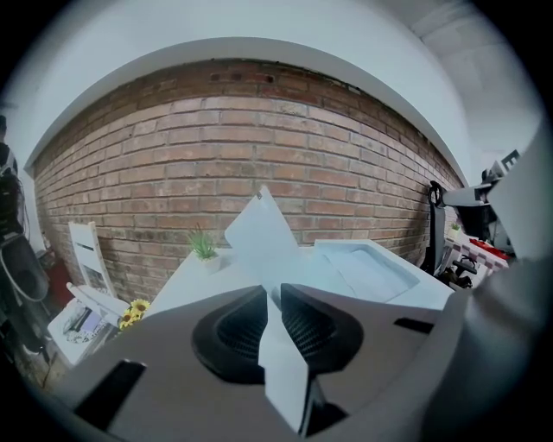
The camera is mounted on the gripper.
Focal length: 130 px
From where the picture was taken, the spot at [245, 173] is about 40.0 centimeters away.
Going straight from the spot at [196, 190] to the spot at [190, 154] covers 12.3 centimeters.
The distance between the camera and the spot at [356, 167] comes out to 45.5 centimeters.
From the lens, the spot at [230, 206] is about 41.8 centimeters away.
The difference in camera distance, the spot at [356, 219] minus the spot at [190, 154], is 16.2 centimeters.
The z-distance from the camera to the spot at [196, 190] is 38.6 centimeters.
